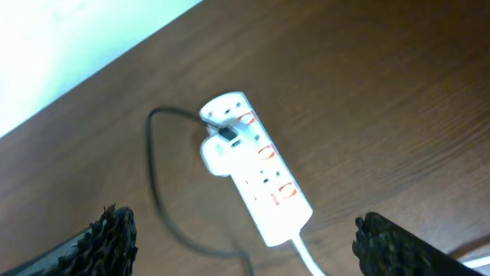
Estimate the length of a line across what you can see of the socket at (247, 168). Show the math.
Real size ≈ 20.9 cm
Opposite edges: (208, 102), (290, 238)
Apparent size = sqrt((290 - 208)^2 + (238 - 102)^2) = 159 px
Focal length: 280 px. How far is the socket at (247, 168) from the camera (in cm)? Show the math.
Distance from the camera = focal length * real size / apparent size = 280 * 20.9 / 159 = 36.8 cm
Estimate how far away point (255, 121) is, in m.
0.374
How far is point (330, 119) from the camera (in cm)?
37.4
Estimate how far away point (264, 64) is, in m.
0.422
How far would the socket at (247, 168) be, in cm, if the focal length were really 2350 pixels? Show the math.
Distance from the camera = focal length * real size / apparent size = 2350 * 20.9 / 159 = 308.9 cm
